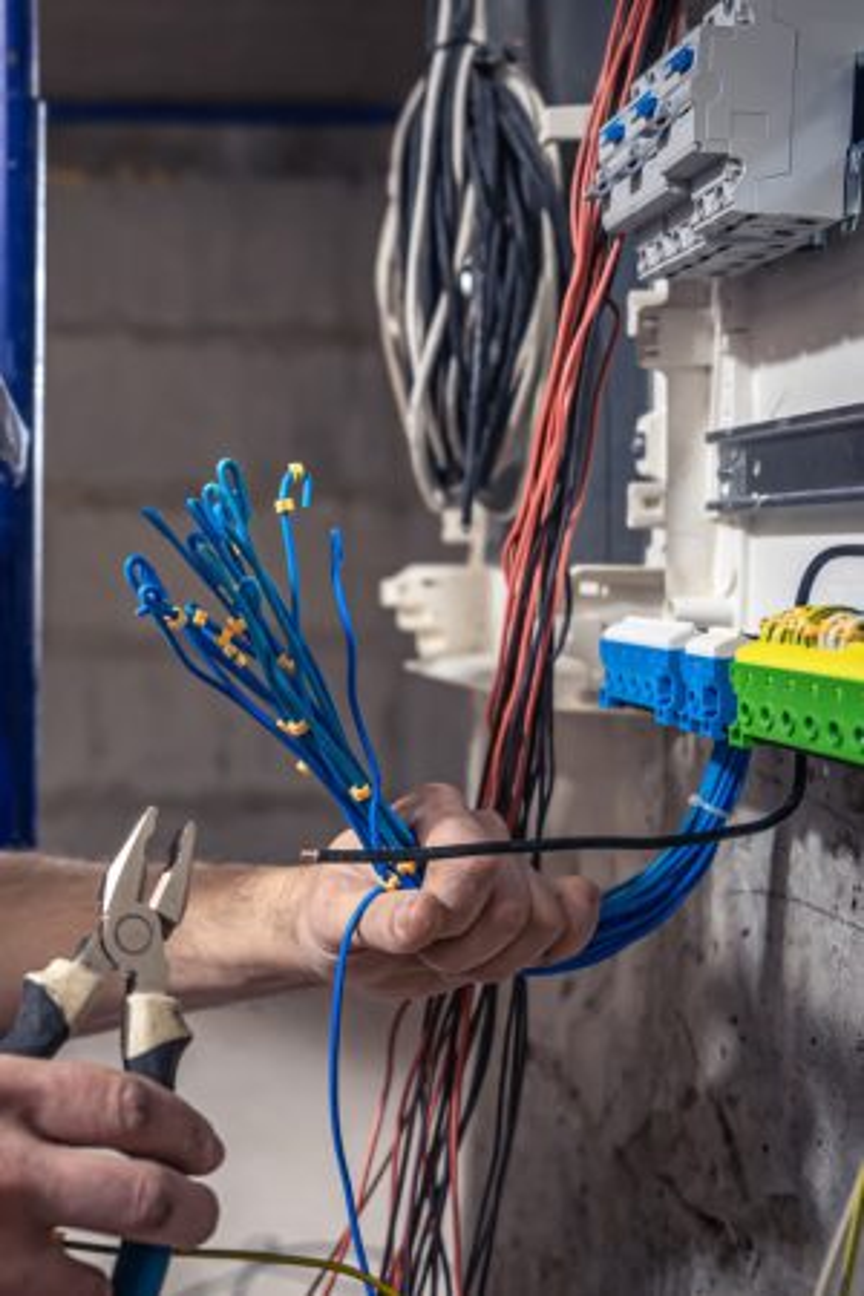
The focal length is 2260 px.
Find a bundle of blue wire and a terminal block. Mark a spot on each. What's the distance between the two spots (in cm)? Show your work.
Bundle of blue wire: pixel (663, 871), depth: about 91.6 cm
Terminal block: pixel (672, 672), depth: about 90.3 cm
Gap in the image plane: about 8.1 cm
Depth gap = 91.6 - 90.3 = 1.3 cm
Total distance = sqrt(gap in the image plane^2 + depth gap^2) = sqrt(8.1^2 + 1.3^2) = 8.2 cm
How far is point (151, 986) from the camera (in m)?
0.765
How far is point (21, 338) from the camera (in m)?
1.250
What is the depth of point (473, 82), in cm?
118.9
